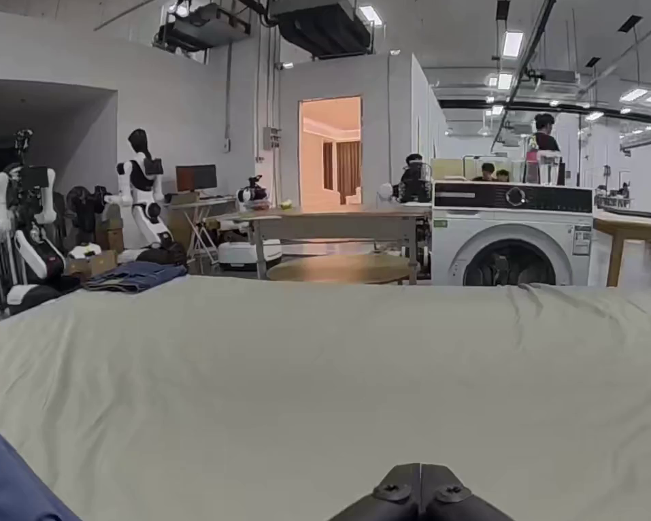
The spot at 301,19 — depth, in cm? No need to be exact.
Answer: 490
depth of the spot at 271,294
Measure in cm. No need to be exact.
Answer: 99
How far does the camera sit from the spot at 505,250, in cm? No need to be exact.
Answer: 128
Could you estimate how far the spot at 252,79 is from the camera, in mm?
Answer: 5986
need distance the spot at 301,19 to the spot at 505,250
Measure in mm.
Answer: 5068
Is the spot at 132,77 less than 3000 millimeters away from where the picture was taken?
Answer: No.
